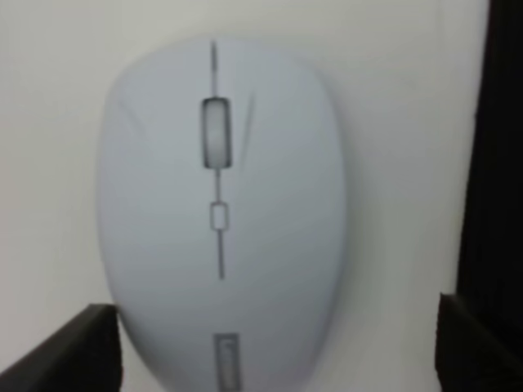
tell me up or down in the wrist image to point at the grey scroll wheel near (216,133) Up
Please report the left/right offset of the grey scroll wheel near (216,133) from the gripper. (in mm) Left: 14 millimetres
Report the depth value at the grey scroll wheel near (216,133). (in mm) 109 millimetres
